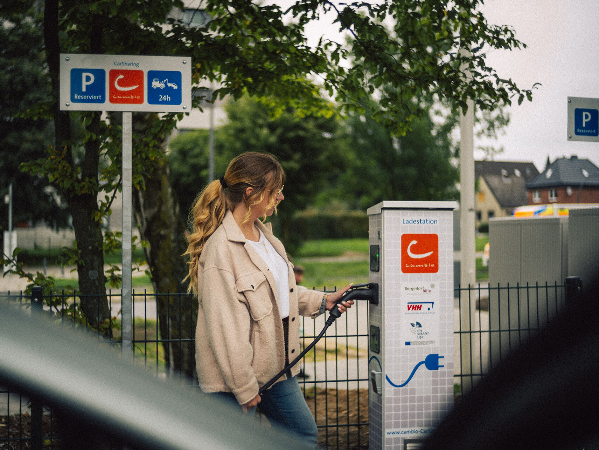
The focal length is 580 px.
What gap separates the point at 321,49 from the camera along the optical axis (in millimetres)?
5224

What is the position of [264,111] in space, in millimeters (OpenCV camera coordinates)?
(-1354, -4329, 22005)

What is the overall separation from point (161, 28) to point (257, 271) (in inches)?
108

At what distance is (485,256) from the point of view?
1780 cm

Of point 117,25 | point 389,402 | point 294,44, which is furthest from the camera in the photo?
point 294,44

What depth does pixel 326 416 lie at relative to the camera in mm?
3879

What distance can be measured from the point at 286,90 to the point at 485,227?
11.3 metres

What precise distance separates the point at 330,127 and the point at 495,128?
1230cm

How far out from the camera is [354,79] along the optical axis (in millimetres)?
5239

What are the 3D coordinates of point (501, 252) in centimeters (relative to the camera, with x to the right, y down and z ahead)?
(218, 29, 623)

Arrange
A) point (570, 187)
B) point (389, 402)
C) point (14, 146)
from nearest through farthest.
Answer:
point (389, 402), point (570, 187), point (14, 146)

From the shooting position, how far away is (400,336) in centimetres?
331

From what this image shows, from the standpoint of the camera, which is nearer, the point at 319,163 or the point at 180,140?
the point at 319,163

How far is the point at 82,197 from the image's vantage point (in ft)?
14.8

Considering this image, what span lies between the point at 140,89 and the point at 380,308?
1.80 meters

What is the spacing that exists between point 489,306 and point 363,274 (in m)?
16.8

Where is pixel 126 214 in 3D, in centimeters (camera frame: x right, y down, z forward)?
(-91, -6, 301)

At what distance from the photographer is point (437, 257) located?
3.37 m

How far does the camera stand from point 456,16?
15.0ft

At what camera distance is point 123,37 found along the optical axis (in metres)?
4.41

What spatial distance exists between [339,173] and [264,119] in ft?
16.2

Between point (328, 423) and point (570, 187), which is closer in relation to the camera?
point (328, 423)

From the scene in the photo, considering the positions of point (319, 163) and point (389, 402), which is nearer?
point (389, 402)
